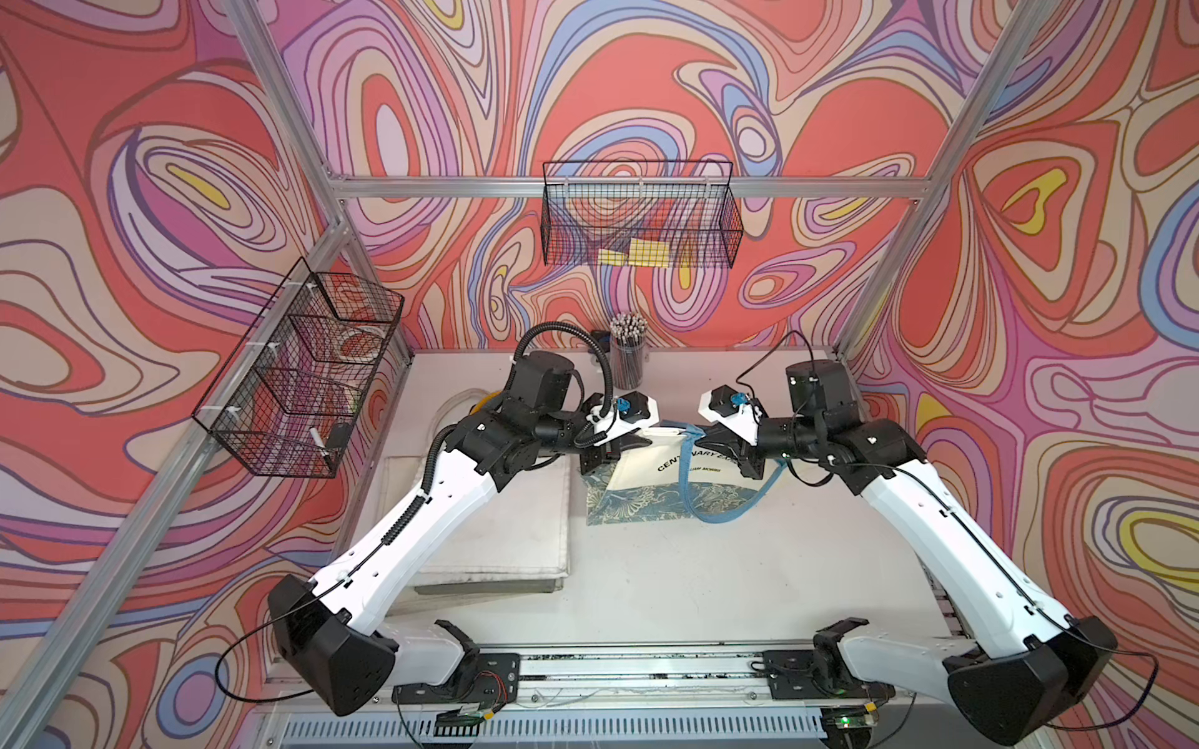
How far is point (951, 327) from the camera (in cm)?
88.3
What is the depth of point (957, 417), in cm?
86.5
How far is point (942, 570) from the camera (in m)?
0.416
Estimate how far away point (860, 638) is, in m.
0.620
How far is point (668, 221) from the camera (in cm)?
99.7
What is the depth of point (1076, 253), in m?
0.646
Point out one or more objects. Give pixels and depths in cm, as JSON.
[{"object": "olive green canvas bag", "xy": [463, 587], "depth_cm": 80.7}, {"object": "black cup of sticks", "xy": [629, 331], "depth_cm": 101.7}, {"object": "aluminium frame crossbar", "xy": [386, 185], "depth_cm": 91.0}, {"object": "yellow sticky notes", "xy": [641, 252], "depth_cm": 93.3}]
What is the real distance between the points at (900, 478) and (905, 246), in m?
0.751
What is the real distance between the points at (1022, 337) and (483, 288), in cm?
105.7
